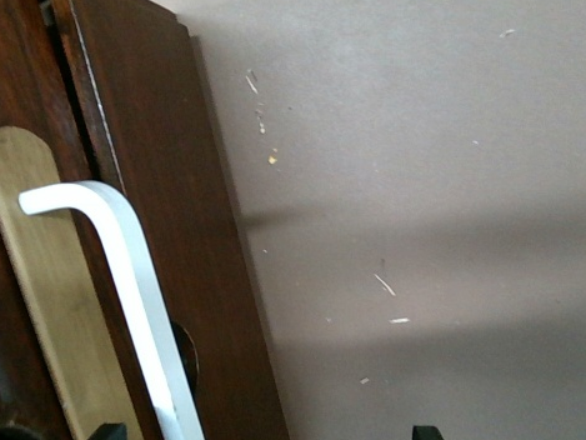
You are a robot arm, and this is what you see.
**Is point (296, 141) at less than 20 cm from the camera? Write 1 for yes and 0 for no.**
0

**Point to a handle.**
(136, 285)

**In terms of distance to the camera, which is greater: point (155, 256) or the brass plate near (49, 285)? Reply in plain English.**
That would be point (155, 256).

